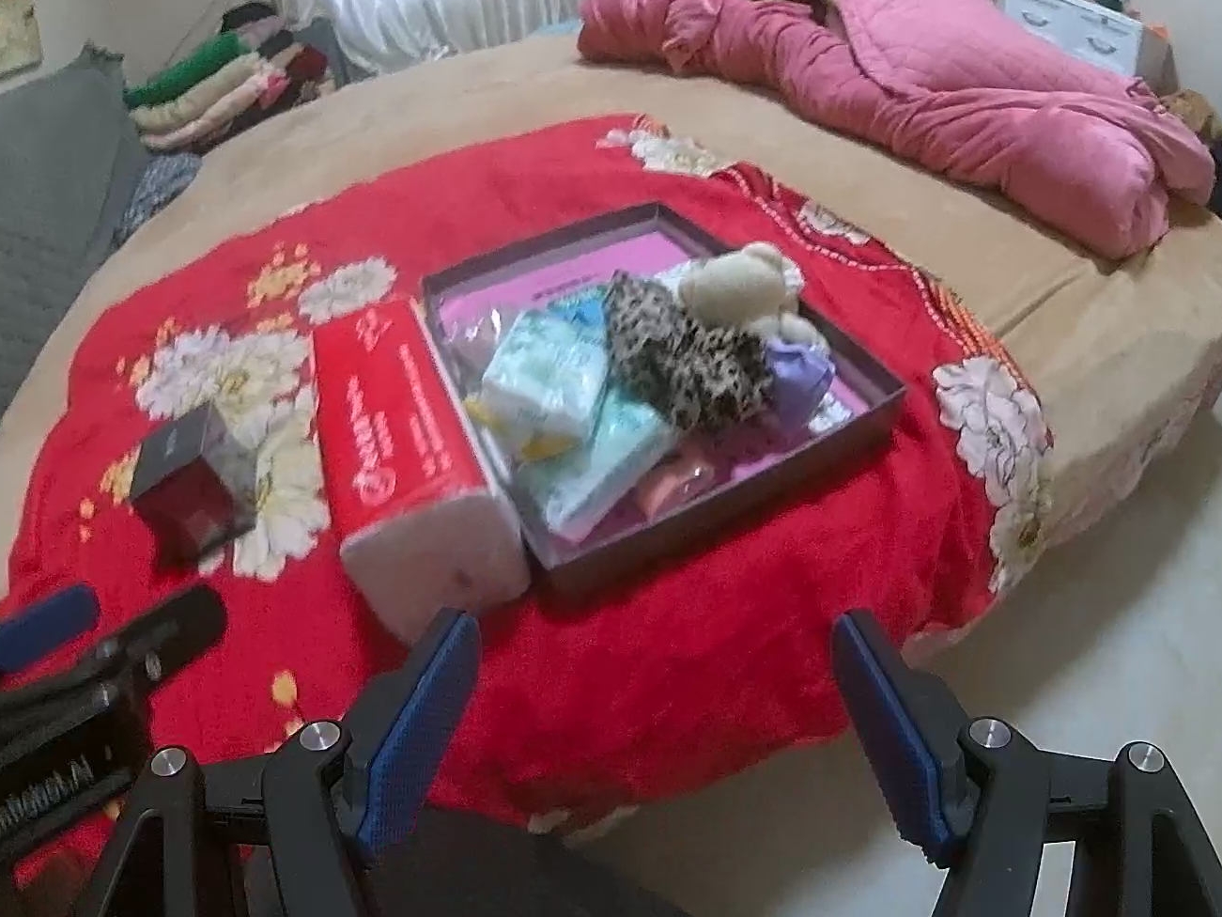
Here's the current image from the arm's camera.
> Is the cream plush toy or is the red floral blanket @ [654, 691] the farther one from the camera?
the cream plush toy
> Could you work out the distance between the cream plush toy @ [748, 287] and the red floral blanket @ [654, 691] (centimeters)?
21.1cm
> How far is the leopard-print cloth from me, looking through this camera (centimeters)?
28.0cm
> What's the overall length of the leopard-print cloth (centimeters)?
9.3cm
